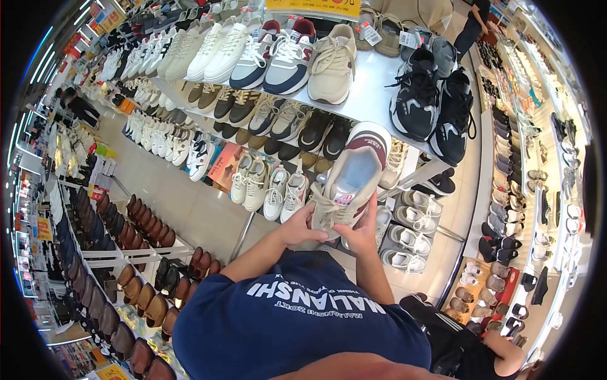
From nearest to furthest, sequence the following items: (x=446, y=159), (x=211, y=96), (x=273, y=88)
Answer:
(x=446, y=159) → (x=273, y=88) → (x=211, y=96)

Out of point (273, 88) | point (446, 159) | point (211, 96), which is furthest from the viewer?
point (211, 96)

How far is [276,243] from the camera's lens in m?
0.443

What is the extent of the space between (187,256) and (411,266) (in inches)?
68.94

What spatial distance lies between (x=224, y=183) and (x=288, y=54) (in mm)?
951

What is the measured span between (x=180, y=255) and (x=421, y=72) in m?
1.968

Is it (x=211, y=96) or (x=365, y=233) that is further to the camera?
(x=211, y=96)

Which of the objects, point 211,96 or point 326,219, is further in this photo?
point 211,96

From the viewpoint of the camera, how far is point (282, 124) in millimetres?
729

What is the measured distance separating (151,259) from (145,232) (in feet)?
2.245

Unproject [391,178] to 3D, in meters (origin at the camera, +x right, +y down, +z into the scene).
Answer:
(0.328, -0.034, 0.652)

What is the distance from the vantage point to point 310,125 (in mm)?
701

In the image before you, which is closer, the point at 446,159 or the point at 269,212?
the point at 446,159

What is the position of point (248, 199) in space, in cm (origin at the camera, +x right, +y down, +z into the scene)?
(-27.4, 6.1, 99.6)

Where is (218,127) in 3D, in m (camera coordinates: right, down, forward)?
(-0.545, -0.402, 1.165)

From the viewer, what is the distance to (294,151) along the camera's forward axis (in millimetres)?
1087

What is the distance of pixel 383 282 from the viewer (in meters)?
0.404

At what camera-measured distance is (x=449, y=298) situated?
1300 millimetres

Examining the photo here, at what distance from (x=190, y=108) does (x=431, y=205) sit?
4.617ft

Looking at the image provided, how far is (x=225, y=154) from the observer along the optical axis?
124.8cm

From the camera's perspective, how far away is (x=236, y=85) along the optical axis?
0.419m

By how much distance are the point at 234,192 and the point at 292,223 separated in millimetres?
669

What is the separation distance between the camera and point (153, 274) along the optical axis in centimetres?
99.3
